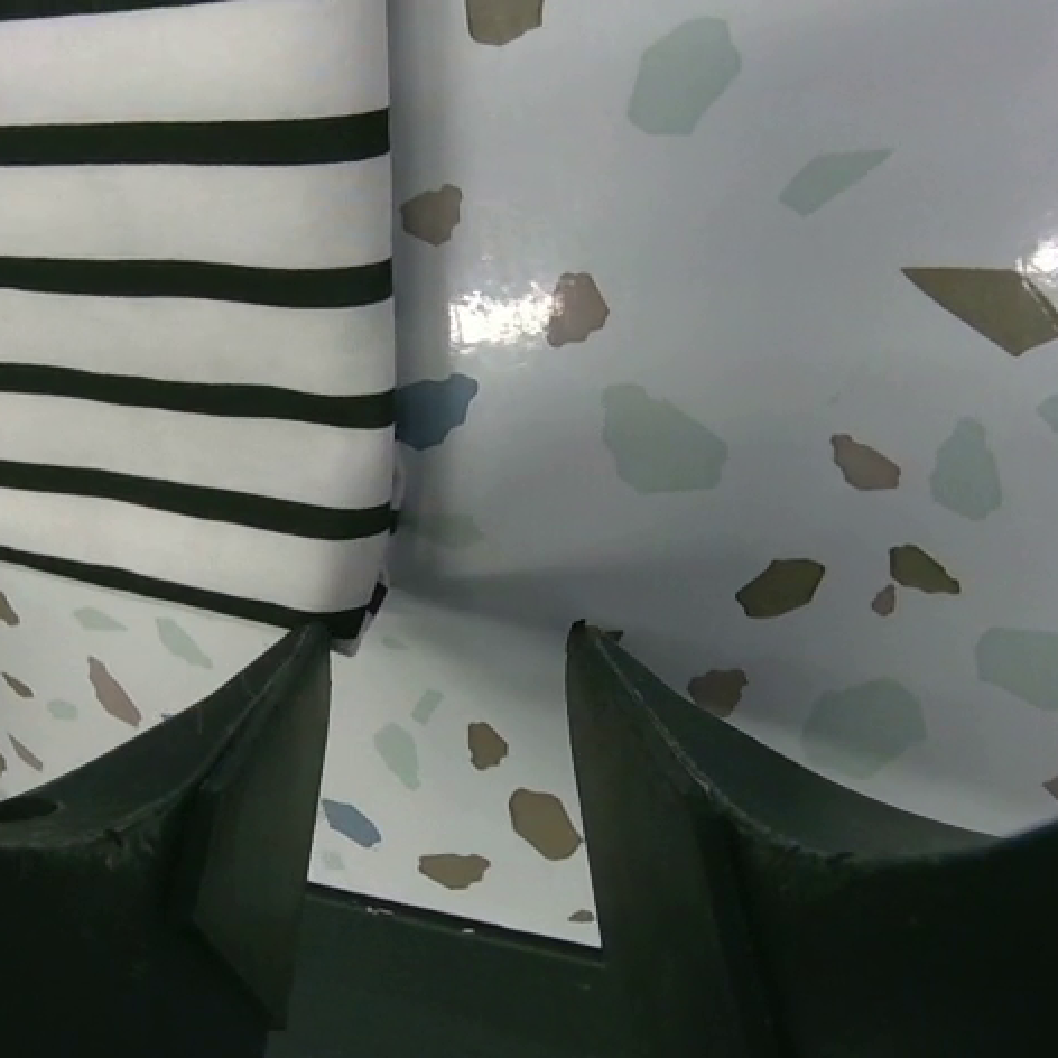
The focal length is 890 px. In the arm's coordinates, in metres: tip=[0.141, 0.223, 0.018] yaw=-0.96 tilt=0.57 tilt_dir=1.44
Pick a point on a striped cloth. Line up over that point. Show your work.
Striped cloth: at (57, 243)
Spot straight below the gripper: (472, 617)
Gap right in the image: about -0.063 m
Gap up in the image: about 0.064 m
Image right, in the arm's axes = (cos(yaw), sin(yaw)) = (cos(-0.96), sin(-0.96)) = (0.574, -0.819)
Image up, in the arm's axes = (-sin(yaw), cos(yaw)) = (0.819, 0.574)
Move = gap right * image right + gap up * image up = -0.063 * (0.574, -0.819) + 0.064 * (0.819, 0.574) = (0.016, 0.088) m
New position = tip + move = (0.141, 0.223) + (0.016, 0.088) = (0.157, 0.311) m
Length of the move = sqrt(0.016^2 + 0.088^2) = 0.089 m
Lined up already (within 0.02 m)? 0.089 >= 0.02, so no
